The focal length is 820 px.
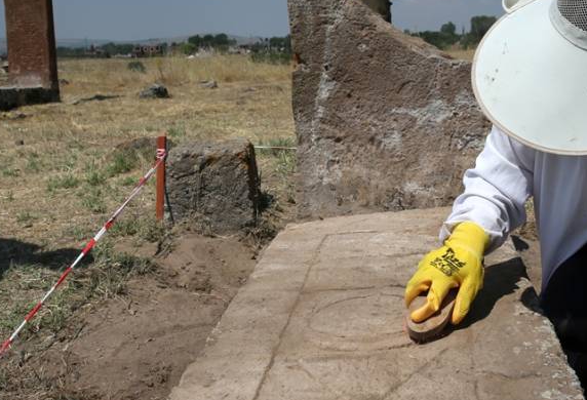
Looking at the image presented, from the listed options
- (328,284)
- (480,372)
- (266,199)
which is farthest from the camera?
(266,199)

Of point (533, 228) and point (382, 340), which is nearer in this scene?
point (382, 340)

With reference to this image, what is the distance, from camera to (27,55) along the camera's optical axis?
10.9m

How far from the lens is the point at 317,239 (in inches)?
126

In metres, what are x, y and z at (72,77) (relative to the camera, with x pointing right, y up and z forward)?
(-4.13, 2.29, 15.59)

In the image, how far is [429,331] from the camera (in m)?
2.12

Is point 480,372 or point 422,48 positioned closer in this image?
point 480,372

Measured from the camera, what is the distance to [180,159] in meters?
4.24

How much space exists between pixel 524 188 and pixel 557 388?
653mm

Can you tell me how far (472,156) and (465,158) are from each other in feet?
0.11

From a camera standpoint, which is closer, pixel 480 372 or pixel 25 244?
pixel 480 372

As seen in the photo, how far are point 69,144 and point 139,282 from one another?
3.92 meters

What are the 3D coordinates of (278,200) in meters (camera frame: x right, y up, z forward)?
(-0.08, 0.00, 4.78)

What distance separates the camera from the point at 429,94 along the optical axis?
147 inches

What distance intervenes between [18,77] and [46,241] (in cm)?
731

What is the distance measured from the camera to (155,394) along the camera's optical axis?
275 cm

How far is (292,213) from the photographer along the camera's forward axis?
4.60 meters

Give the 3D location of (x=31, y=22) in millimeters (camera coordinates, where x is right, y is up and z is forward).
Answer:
(-3395, 2304, 10851)

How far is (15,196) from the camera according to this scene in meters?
5.41

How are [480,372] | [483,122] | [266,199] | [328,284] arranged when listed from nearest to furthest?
[480,372]
[328,284]
[483,122]
[266,199]

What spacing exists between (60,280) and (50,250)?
848 mm

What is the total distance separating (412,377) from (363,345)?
0.75ft

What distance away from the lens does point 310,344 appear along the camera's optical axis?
2.22 metres
